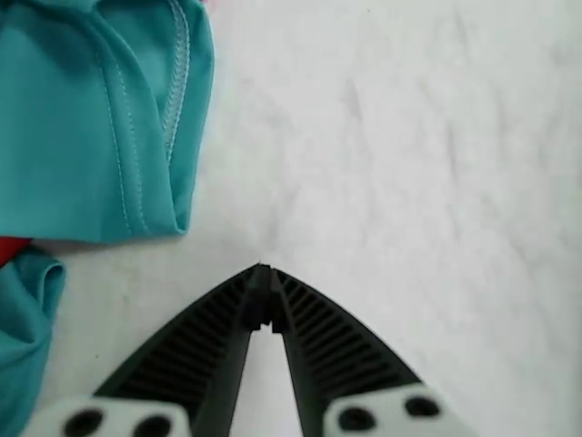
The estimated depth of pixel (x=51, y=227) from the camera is 0.134 m.
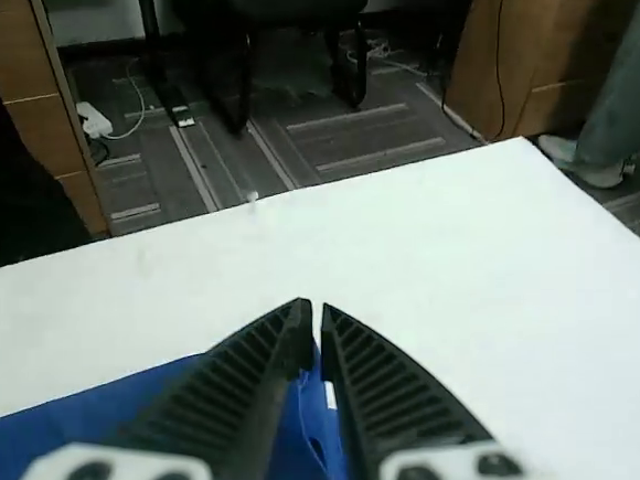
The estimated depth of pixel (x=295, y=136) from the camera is 1.559 m.
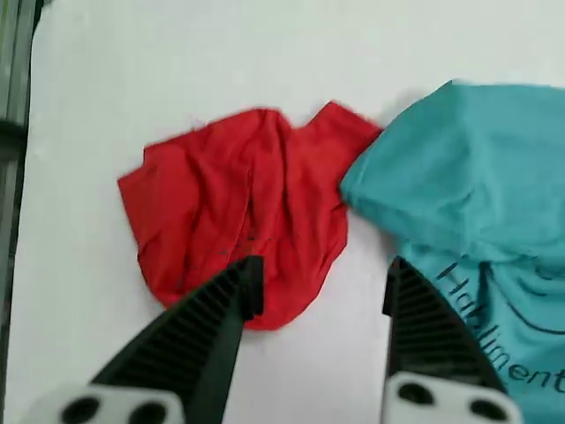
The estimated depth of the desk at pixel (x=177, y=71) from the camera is 0.410 m.
